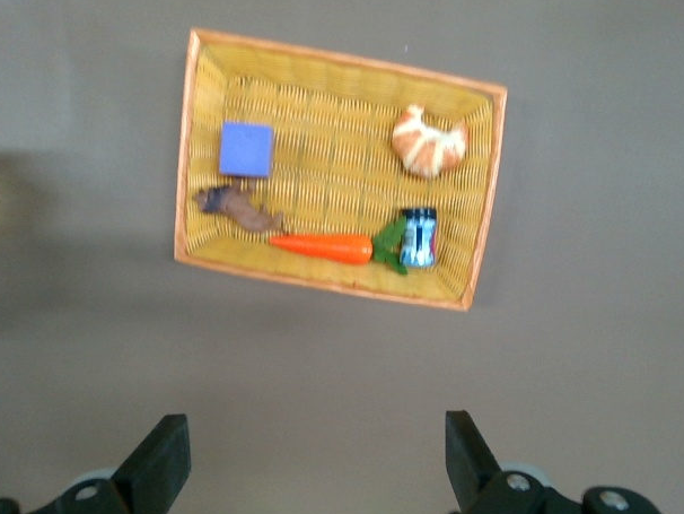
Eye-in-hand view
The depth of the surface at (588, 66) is 23.2 in.
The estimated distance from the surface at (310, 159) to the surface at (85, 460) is 22.5 in.
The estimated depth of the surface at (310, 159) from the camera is 23.8 in.
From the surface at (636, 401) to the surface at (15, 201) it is 37.9 in.
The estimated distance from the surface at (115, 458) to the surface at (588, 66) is 35.3 in.
